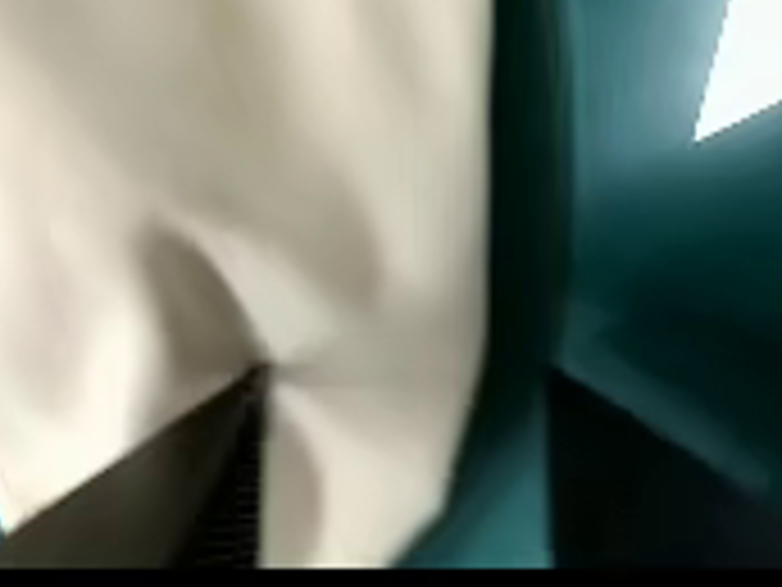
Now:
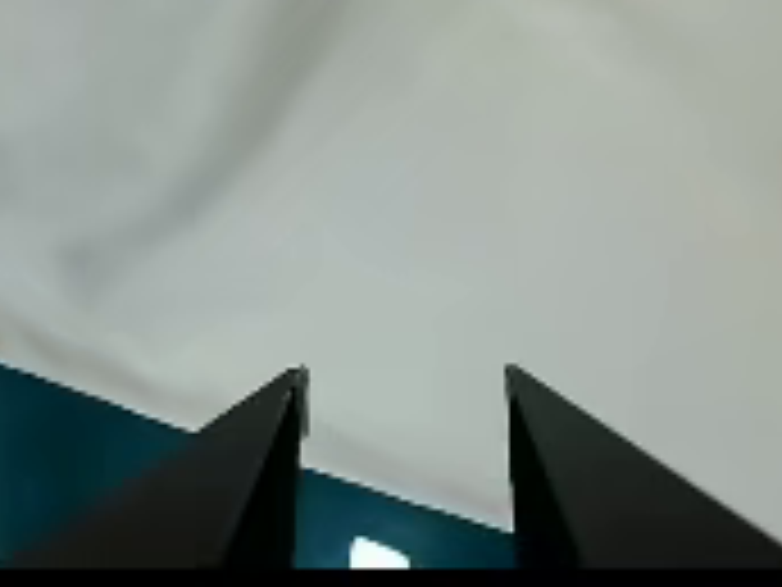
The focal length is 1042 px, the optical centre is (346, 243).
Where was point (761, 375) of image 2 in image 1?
out of view
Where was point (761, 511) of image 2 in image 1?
out of view
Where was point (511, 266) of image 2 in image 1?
out of view
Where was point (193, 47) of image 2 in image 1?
out of view
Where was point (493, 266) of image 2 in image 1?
out of view
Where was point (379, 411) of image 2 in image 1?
out of view
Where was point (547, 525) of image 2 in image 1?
on the gripper
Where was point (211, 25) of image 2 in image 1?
out of view
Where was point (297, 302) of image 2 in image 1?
out of view
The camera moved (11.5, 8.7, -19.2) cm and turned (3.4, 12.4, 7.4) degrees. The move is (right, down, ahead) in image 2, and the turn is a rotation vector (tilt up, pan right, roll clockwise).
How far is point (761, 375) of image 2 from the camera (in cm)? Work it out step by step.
Same point in image 1: out of view, so can't triangulate
Depth by eye ≈ 29.1 cm
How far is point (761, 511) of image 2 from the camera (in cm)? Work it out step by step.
Same point in image 1: out of view, so can't triangulate
Depth by eye ≈ 30.5 cm
